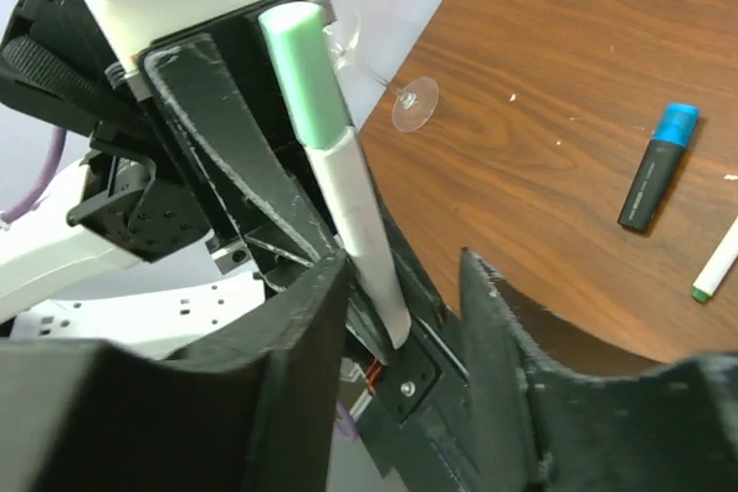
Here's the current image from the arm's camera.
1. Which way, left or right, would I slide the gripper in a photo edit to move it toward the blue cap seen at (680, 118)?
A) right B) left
A) right
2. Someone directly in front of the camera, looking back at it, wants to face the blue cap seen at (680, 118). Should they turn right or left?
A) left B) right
A) left
